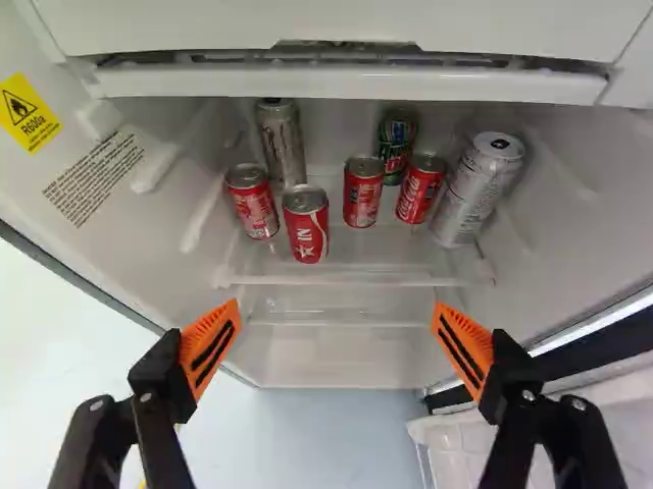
### Report the point-to-point distance between the tall silvery can at pixel (283,143) and the large pale can at pixel (474,193).
0.272 m or so.

### The green can at pixel (396,143) or the spot at (90,165), farther from camera?
The green can at pixel (396,143).

### the tall silvery can at pixel (283,143) further from lens than the large pale can at pixel (474,193)
yes

### For the log: distance between the red can at pixel (306,230) and the green can at pixel (396,143)?
Roughly 0.224 m.

### Tell me the distance from the viewpoint to the spot at (478,340).
0.133 m from the camera.

